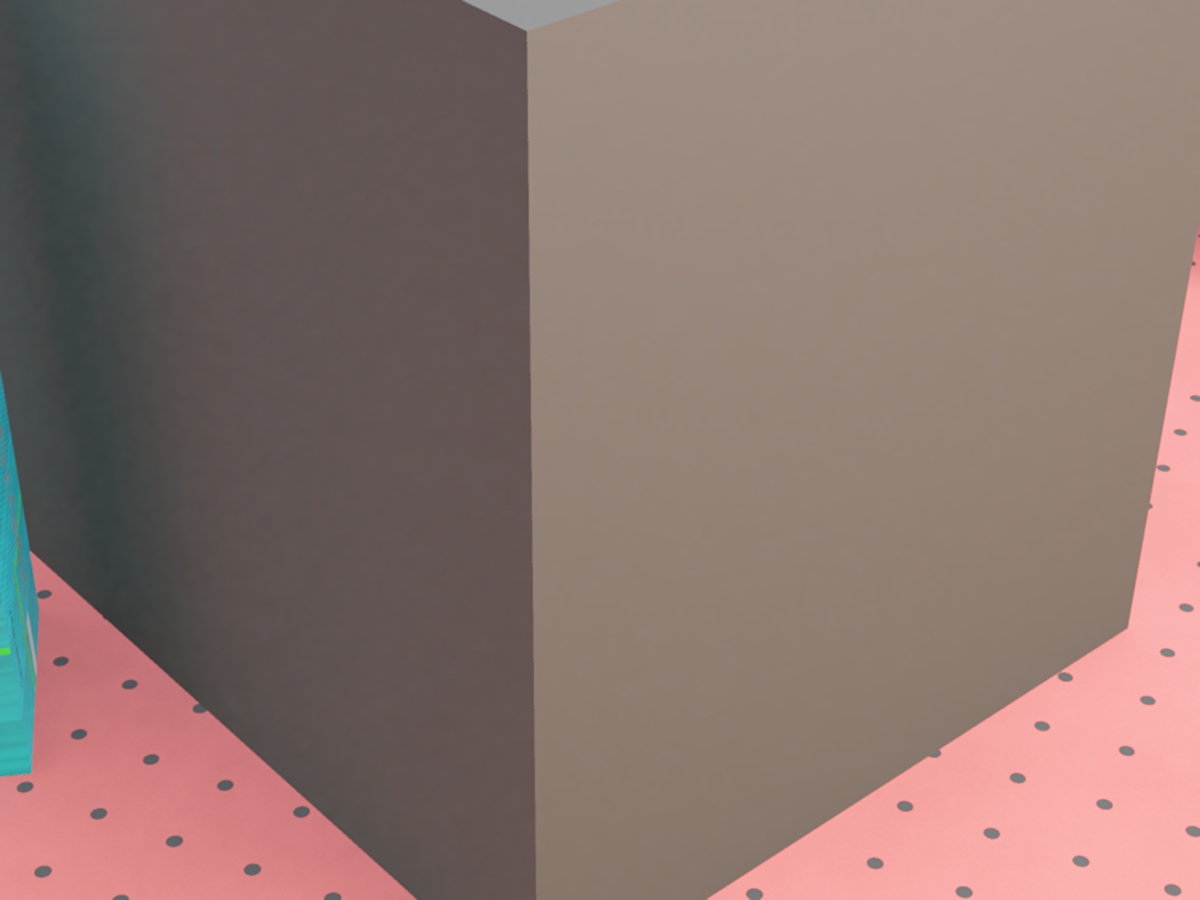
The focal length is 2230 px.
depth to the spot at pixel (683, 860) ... 0.48 m.
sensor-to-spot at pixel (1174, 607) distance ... 0.59 m.
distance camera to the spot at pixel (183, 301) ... 0.48 m.
